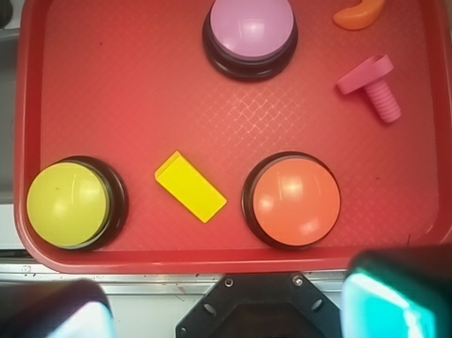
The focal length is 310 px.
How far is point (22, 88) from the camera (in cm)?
27.6
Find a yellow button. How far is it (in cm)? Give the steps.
Pixel: (66, 202)
Edges: (30, 186), (105, 223)
Size in pixels = sqrt((105 - 30)^2 + (223 - 186)^2) = 84 px
Real size ≈ 6.8 cm
Distance = focal length * real size / size in pixels = 310 * 6.8 / 84 = 25.1 cm
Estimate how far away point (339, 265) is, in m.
0.273
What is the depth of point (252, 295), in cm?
27.2
